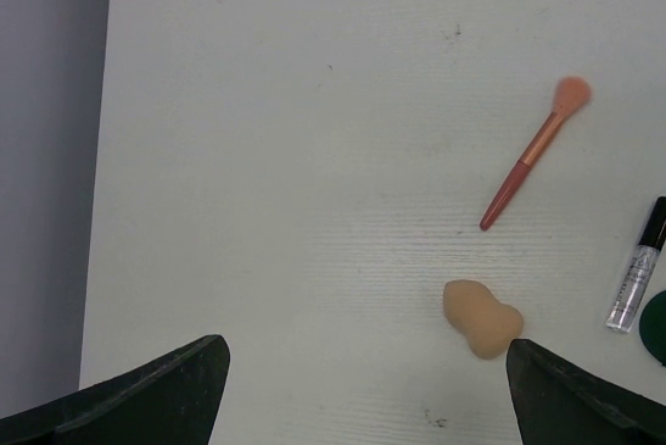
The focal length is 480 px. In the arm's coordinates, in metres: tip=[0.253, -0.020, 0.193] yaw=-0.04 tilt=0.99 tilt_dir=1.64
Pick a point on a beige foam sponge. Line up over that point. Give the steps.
Beige foam sponge: at (488, 323)
Going straight down, the gripper lands at: (416, 342)
Gap right in the picture ≈ 0.048 m
Gap up in the picture ≈ 0.012 m
Picture right, in the arm's axes = (cos(yaw), sin(yaw)) = (cos(-0.04), sin(-0.04)) = (0.999, -0.040)
Picture up, in the arm's axes = (-sin(yaw), cos(yaw)) = (0.040, 0.999)
Move = gap right · picture right + gap up · picture up = 0.048 · (0.999, -0.040) + 0.012 · (0.040, 0.999) = (0.048, 0.010) m
Target = tip + move = (0.253, -0.020) + (0.048, 0.010) = (0.301, -0.010) m
Length of the move = √(0.048² + 0.010²) = 0.049 m
Already lined up (within 0.02 m)? 0.049 ≥ 0.02, so no
